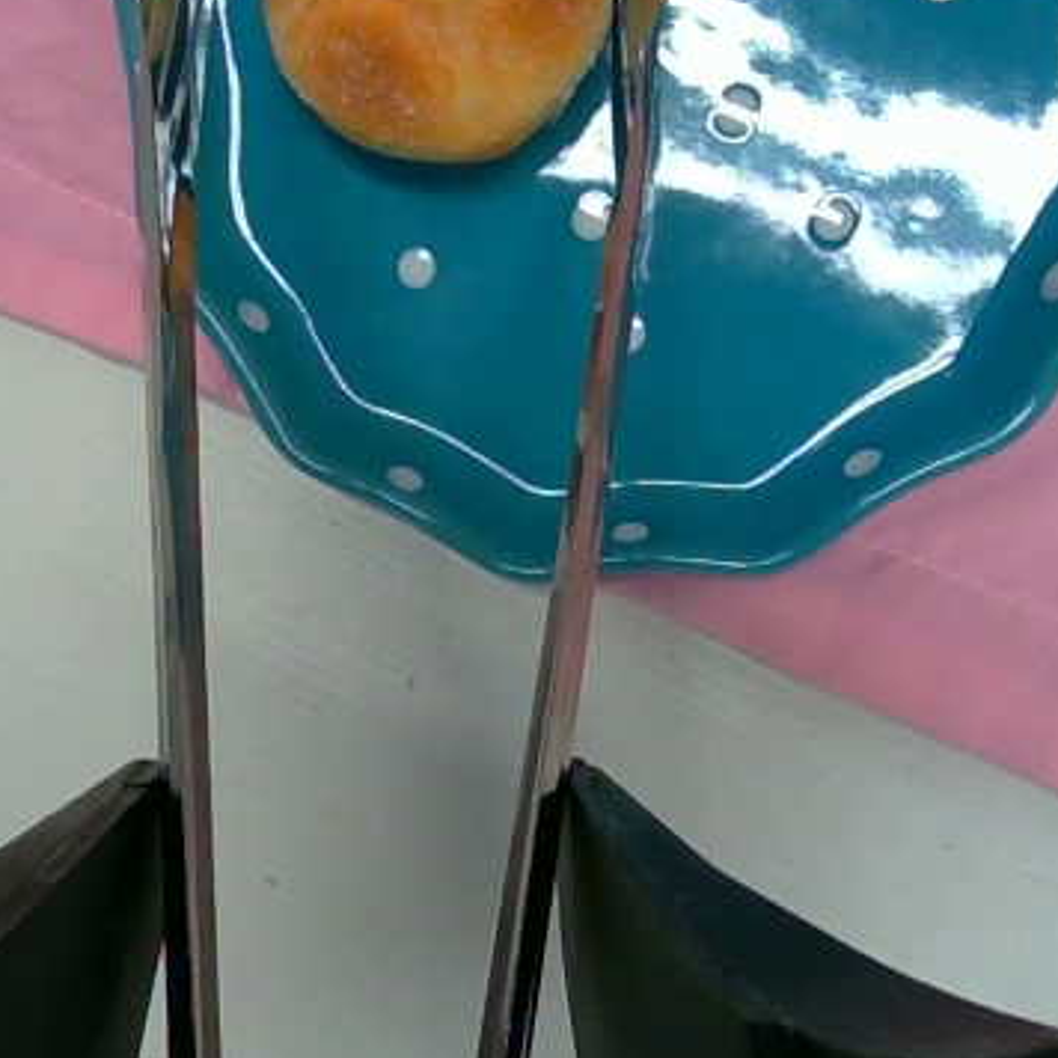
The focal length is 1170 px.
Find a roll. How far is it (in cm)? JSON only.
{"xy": [429, 34], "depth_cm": 19.4}
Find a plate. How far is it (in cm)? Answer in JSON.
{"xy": [860, 263], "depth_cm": 22.2}
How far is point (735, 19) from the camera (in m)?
0.216
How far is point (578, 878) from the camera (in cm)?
13.2
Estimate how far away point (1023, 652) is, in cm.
24.0
